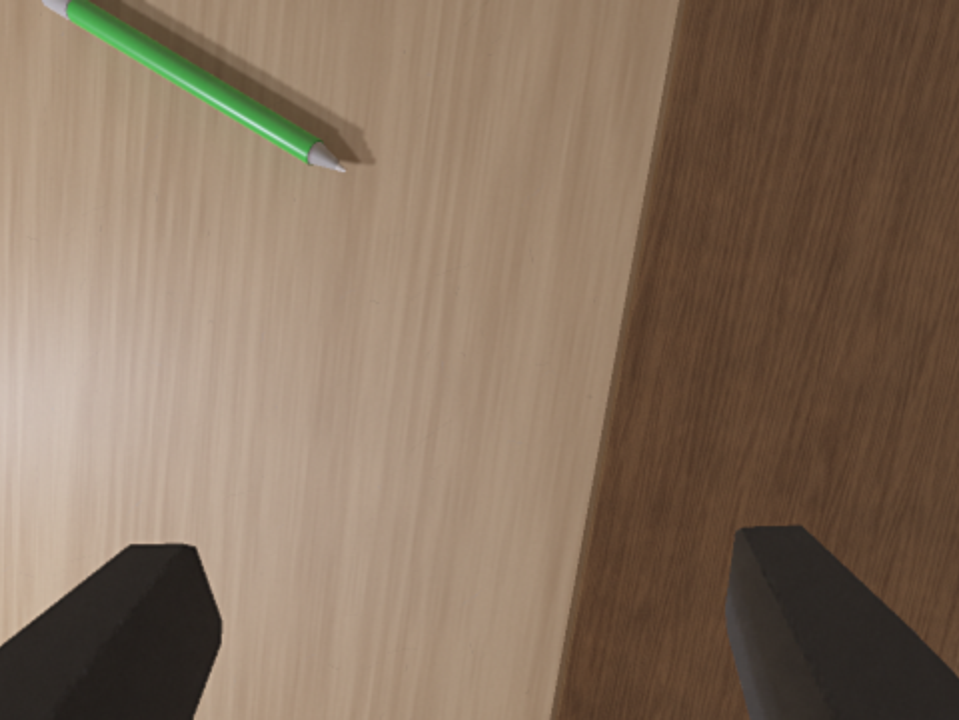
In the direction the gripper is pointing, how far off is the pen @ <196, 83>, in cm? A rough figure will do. About 22 cm along the axis.
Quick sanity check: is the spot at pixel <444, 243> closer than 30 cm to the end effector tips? Yes
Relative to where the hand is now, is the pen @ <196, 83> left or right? Left, I think.
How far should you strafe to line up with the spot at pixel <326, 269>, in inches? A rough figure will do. About 3 in to the left.
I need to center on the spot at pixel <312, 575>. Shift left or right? Left, no doubt.
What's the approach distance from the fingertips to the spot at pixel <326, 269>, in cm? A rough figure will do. Roughly 20 cm ahead of the tips.
